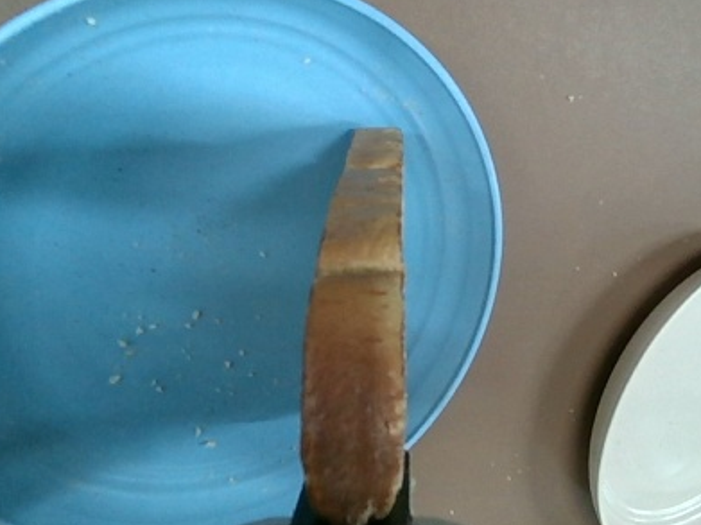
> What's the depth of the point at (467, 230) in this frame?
around 10.4 inches
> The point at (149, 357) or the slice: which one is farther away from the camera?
the point at (149, 357)
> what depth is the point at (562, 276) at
around 12.8 inches
